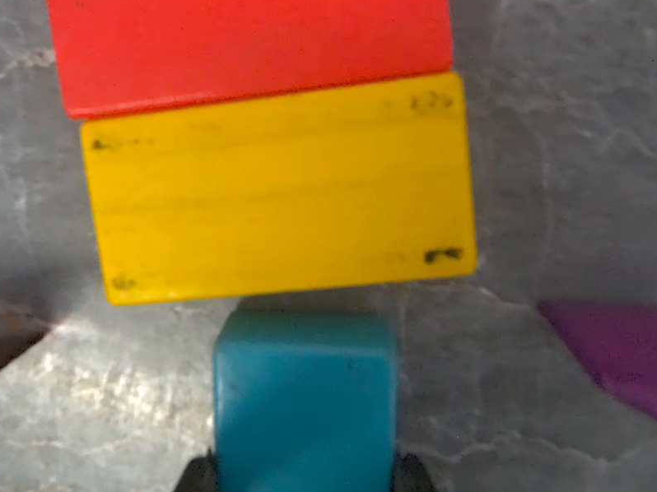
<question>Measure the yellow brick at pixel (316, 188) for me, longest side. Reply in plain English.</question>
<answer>Lengthwise, the yellow brick at pixel (316, 188) comes in at around 5.7 cm.</answer>
